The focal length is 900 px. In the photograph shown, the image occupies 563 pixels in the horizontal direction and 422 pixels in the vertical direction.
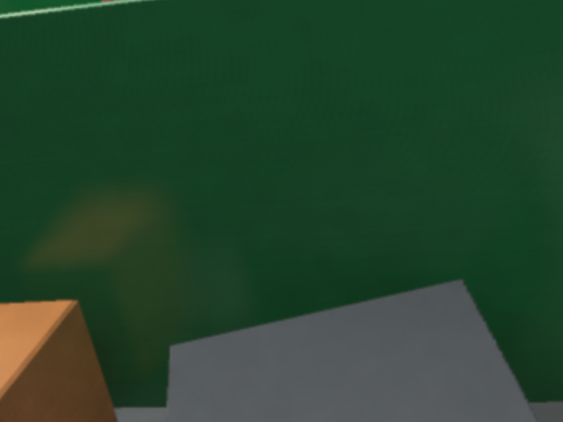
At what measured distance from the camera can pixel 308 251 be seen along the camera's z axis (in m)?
0.332

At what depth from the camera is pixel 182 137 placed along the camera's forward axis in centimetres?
32.3

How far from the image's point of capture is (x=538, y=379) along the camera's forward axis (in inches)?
13.13

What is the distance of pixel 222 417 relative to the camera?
27.8 centimetres

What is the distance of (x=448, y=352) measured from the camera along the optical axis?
0.283 metres

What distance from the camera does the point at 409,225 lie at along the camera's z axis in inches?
12.47
